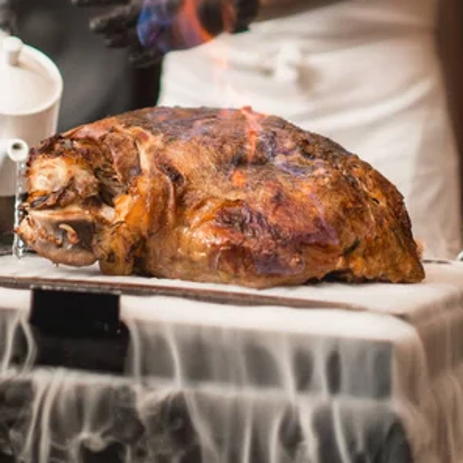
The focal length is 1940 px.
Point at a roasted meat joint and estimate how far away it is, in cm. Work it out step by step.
Pixel: (215, 201)
Endpoints: (28, 183), (409, 223)
Size in the image = sqrt((409 - 28)**2 + (223 - 183)**2) = 383 px
True size ~ 34.7 cm
Depth = focal length * true size / size in the image = 1940 * 34.7 / 383 = 175.8 cm
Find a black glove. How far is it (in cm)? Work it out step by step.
Pixel: (172, 13)
Endpoints: (91, 24), (259, 2)
Size in the image = sqrt((259 - 91)**2 + (24 - 2)**2) = 169 px
True size ~ 18.3 cm
Depth = focal length * true size / size in the image = 1940 * 18.3 / 169 = 210.1 cm
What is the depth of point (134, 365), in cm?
162.1
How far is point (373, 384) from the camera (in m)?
1.576
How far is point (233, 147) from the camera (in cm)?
181.8
